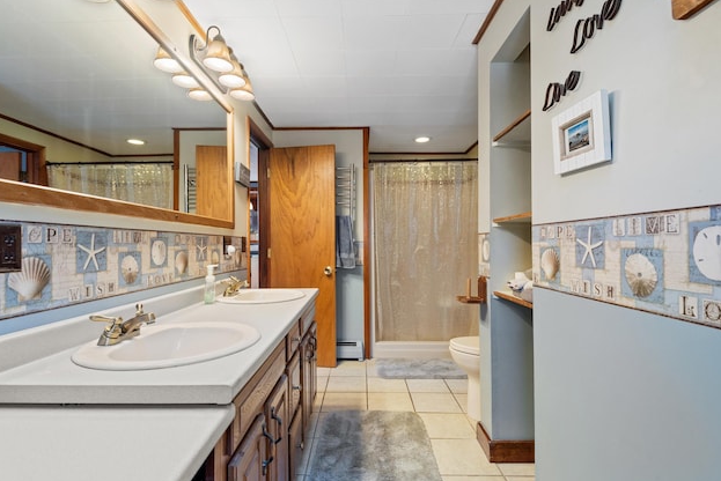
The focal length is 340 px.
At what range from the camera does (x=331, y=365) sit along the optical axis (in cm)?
298

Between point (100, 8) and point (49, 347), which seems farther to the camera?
point (100, 8)

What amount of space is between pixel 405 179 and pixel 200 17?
2.20 metres

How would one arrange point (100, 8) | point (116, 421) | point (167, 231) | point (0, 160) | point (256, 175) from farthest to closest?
point (256, 175)
point (167, 231)
point (100, 8)
point (0, 160)
point (116, 421)

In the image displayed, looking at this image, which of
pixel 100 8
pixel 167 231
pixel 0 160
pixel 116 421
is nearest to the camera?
pixel 116 421

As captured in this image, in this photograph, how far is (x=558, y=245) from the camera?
3.66ft

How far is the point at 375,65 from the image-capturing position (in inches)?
80.6

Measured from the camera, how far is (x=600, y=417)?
920 millimetres

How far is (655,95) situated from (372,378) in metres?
2.56

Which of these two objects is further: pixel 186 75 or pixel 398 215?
pixel 398 215

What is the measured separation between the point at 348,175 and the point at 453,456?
232cm

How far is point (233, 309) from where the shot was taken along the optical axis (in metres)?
1.47

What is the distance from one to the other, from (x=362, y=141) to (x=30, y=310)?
2.71m

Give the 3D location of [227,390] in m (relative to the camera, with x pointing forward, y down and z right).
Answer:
(0.65, 0.29, -0.26)

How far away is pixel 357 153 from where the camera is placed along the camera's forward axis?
316 cm

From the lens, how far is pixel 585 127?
3.09 feet

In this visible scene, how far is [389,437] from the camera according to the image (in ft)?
6.23

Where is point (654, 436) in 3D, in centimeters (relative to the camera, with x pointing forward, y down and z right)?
(75, 44, 65)

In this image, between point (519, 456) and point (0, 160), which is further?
point (519, 456)

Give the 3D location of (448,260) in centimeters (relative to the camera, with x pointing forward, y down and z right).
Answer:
(340, 20, 88)

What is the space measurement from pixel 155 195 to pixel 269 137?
1.83 meters

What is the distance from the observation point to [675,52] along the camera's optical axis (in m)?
0.70

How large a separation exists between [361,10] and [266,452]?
1810 millimetres
